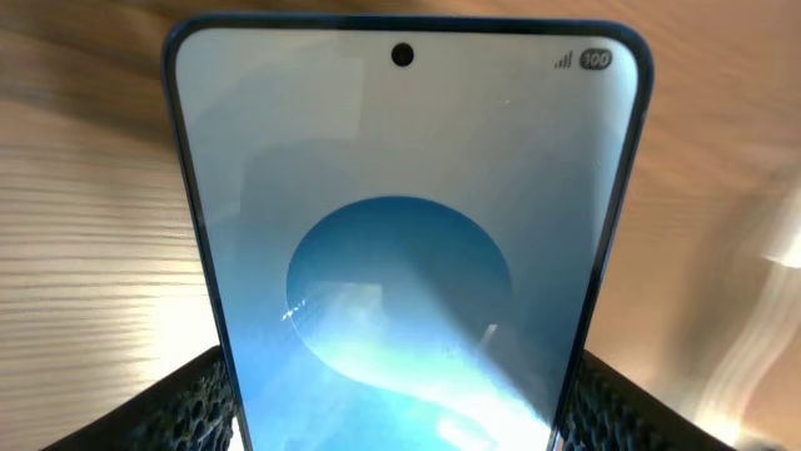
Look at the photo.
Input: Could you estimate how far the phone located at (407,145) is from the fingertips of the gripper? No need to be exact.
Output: 5 cm
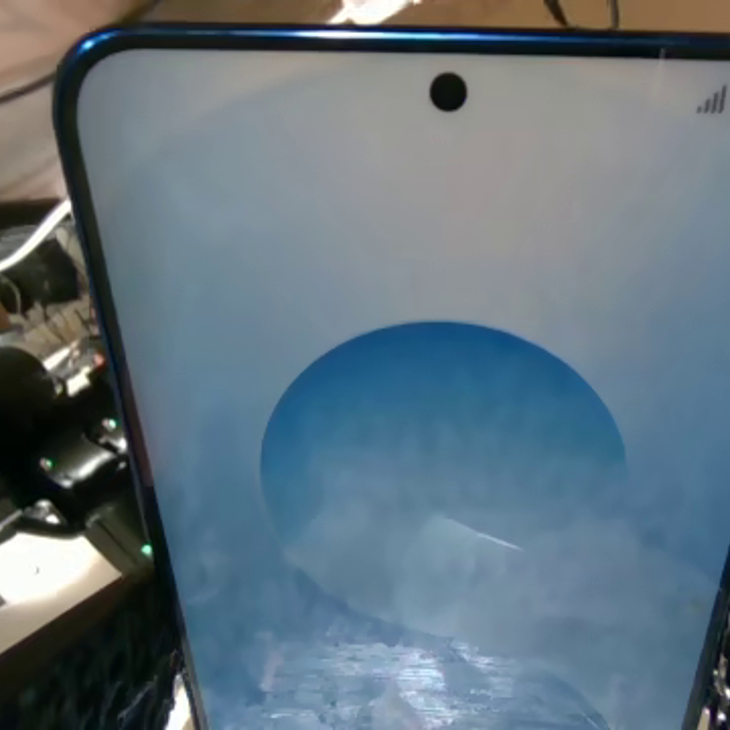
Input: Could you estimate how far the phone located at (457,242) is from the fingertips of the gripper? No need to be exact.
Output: 5 cm
